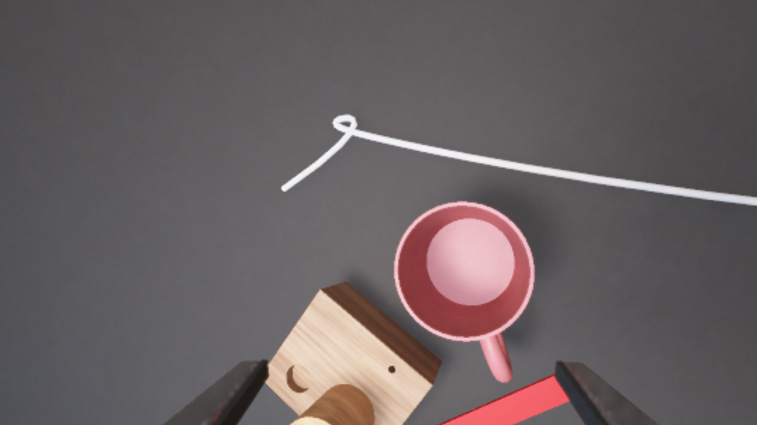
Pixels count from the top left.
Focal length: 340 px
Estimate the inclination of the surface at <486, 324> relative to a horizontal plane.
approximately 88 degrees
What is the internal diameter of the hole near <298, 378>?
approximately 0.7 inches
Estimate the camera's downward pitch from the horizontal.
approximately 71 degrees
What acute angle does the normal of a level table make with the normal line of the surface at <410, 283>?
approximately 88 degrees
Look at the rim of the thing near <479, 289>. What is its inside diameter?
approximately 2.7 inches
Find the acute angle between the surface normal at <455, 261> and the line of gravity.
approximately 0 degrees
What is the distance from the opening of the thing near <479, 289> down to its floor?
approximately 2.6 inches
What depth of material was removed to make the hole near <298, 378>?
approximately 0.3 inches
